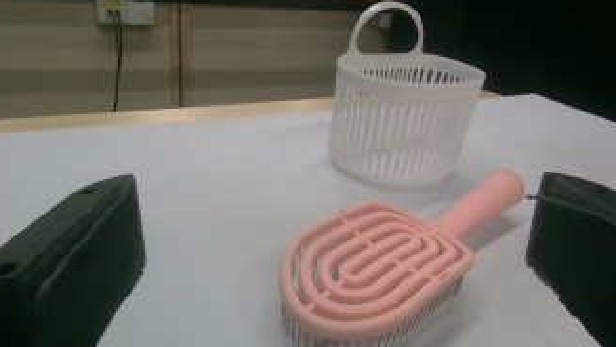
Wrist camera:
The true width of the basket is 12 centimeters.
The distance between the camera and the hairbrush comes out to 21 centimeters.
